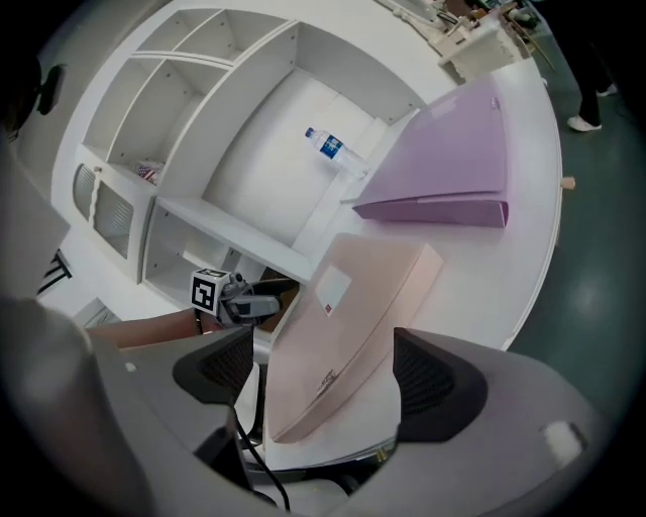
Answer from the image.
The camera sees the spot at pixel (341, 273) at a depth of 21.9 cm.
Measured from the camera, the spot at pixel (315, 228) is 60.8 cm away.
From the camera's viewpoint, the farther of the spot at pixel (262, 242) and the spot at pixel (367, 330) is the spot at pixel (262, 242).
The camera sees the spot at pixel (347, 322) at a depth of 15.2 cm.
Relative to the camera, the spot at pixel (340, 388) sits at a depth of 12.4 cm.
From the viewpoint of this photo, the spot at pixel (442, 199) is 11.7 cm away.
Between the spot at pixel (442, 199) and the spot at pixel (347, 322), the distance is 15.5 cm.
